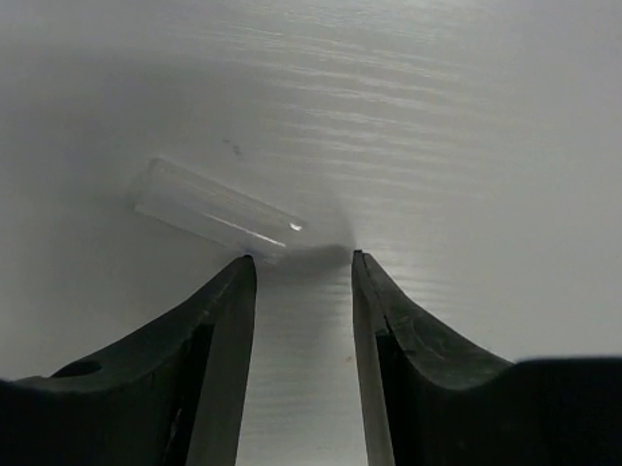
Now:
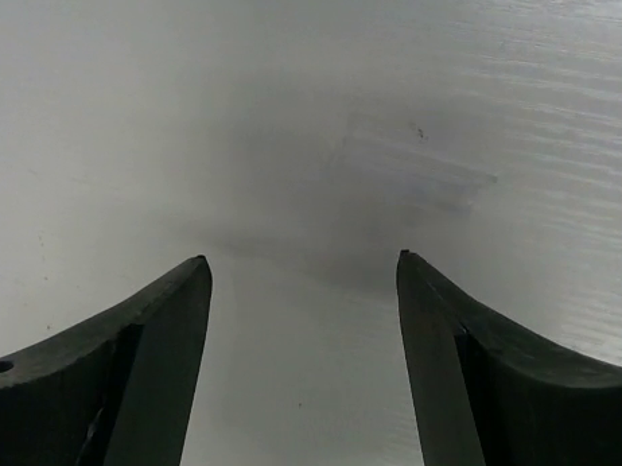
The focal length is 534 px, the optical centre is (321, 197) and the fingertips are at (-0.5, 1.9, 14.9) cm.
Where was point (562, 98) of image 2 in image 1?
[372, 108]
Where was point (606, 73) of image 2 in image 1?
[409, 82]
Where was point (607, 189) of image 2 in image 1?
[416, 190]
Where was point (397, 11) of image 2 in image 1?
[200, 17]
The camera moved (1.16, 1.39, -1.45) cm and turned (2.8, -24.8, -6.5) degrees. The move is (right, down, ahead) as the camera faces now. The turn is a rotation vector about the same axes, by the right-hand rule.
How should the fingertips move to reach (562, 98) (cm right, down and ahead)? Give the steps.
Same point in image 1: (372, 108)
Lens distortion: small
Corrected for the turn = (372, 108) rotated by (-2.8, 24.8, 6.5) degrees = (641, 145)
Shift in x = 641 - 562 = 79 px
Pixels from centre = 641 - 321 = 320 px
Depth = (focal length * move right - pixels from centre * move ahead) / shift = (534 * 1.16 - 320 * (-1.45)) / 79 = (619.44 - (-464)) / 79 = 1083.44 / 79 = 13.7 cm
Right of the camera = (x - centre x) * depth / focal length = (562 - 321) * 13.7 / 534 = 6.2 cm
Down from the camera = (y - centre y) * depth / focal length = (98 - 197) * 13.7 / 534 = -2.5 cm
Offset = (right, down, depth) - fingertips = (6.2, -2.5, 13.7) - (-0.5, 1.9, 14.9) = (6.7, -4.4, -1.2) cm
Between the fingers? no
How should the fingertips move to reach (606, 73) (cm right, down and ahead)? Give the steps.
Same point in image 1: (409, 82)
Lens distortion: small
Corrected for the turn = (409, 82) rotated by (-2.8, 24.8, 6.5) degrees = (695, 117)
Shift in x = 695 - 606 = 89 px
Pixels from centre = 695 - 321 = 374 px
Depth = (focal length * move right - pixels from centre * move ahead) / shift = (534 * 1.16 - 374 * (-1.45)) / 89 = (619.44 - (-542.3)) / 89 = 1161.74 / 89 = 13.1 cm
Right of the camera = (x - centre x) * depth / focal length = (606 - 321) * 13.1 / 534 = 7.0 cm
Down from the camera = (y - centre y) * depth / focal length = (73 - 197) * 13.1 / 534 = -3.0 cm
Offset = (right, down, depth) - fingertips = (7.0, -3.0, 13.1) - (-0.5, 1.9, 14.9) = (7.5, -4.9, -1.8) cm
Between the fingers? no
